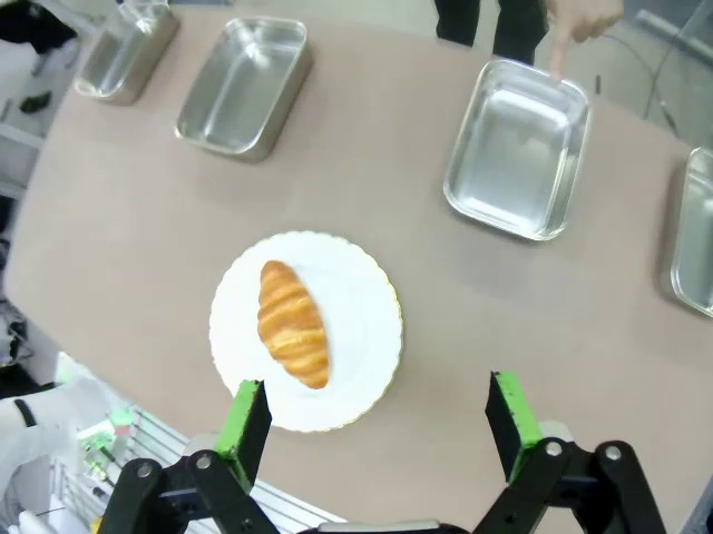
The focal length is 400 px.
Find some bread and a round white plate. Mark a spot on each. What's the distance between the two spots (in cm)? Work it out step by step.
Bread: pixel (291, 328), depth ≈ 39.8 cm
Round white plate: pixel (352, 292), depth ≈ 42.9 cm
Difference in the image plane ≈ 7.1 cm
Depth difference = 42.9 - 39.8 = 3.1 cm
Straight-line distance = sqrt(difference in the image plane^2 + depth difference^2) = sqrt(7.1^2 + 3.1^2) = 7.7 cm
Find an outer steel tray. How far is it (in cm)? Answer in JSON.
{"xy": [246, 88], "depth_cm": 48.0}
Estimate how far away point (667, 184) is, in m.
0.378
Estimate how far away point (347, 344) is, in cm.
42.8
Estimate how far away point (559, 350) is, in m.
0.394
